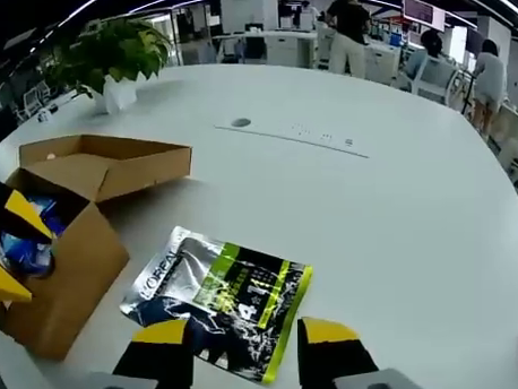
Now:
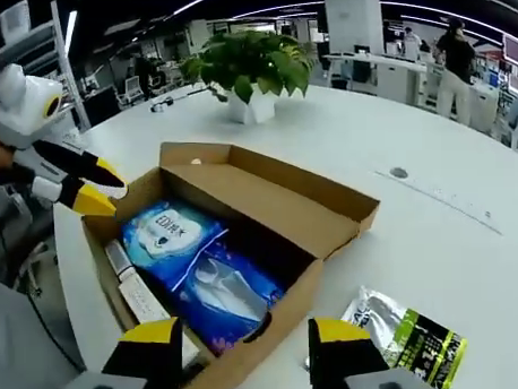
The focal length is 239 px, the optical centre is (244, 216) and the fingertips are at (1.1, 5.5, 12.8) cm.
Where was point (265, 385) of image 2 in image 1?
[93, 332]
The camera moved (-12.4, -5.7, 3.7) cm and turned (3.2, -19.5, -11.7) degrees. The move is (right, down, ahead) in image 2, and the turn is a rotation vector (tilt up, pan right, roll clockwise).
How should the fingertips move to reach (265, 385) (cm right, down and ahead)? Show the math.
In image 1: (93, 332)
Lens distortion: too large to triangulate
Depth ≈ 18.7 cm
Right of the camera ≈ 2.0 cm
Down from the camera ≈ 16.2 cm
Offset = (right, down, depth) - fingertips = (2.0, 16.2, 18.7) - (1.1, 5.5, 12.8) = (0.9, 10.7, 5.9) cm
Between the fingers? no
